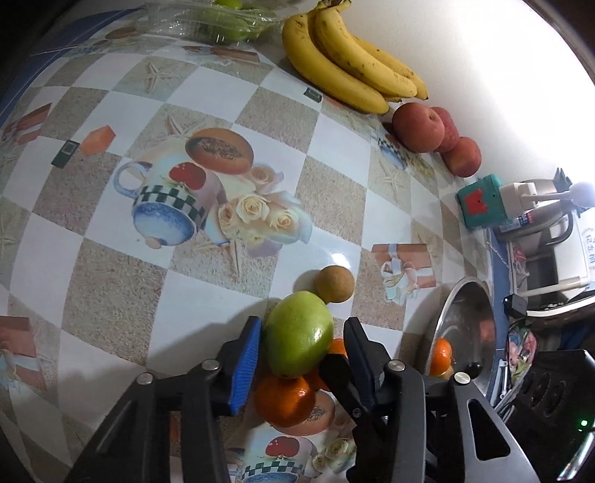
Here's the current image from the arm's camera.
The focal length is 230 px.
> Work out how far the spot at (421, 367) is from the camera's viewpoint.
Roughly 174 millimeters.
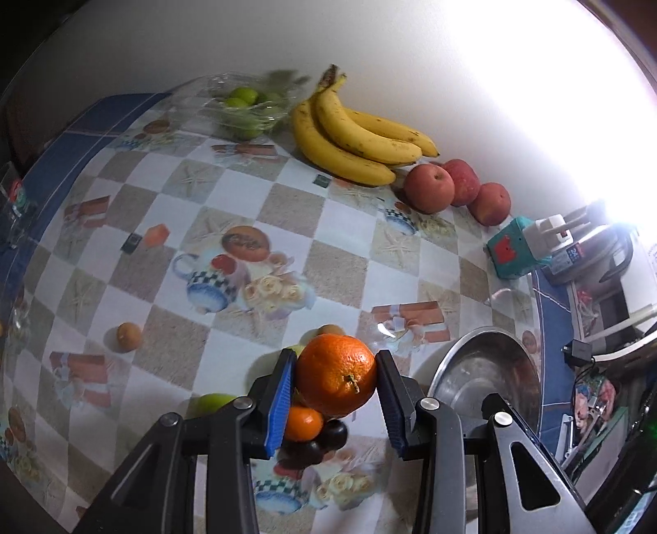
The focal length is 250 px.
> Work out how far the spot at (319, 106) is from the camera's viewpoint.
Roughly 270 millimeters.
